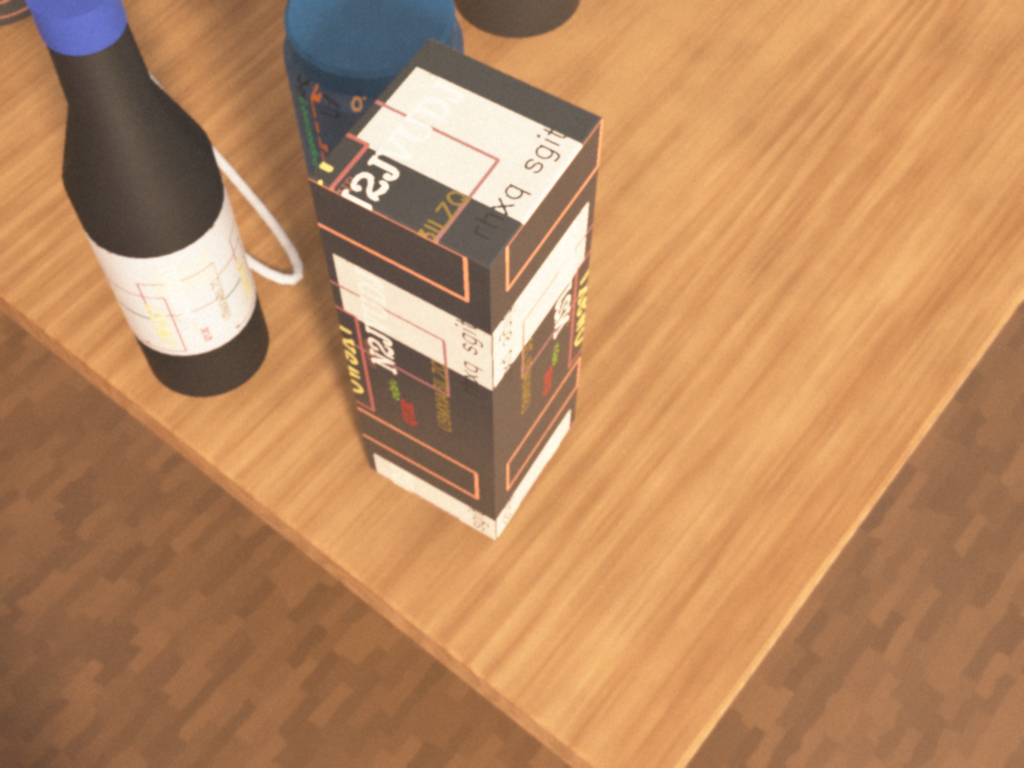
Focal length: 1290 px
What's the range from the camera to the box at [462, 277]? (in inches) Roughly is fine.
approx. 16 in
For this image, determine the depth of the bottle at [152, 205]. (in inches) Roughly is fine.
approx. 20 in
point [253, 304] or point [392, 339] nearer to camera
point [392, 339]
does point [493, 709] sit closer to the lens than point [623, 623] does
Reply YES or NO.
NO
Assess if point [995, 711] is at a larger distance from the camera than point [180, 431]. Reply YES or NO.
YES
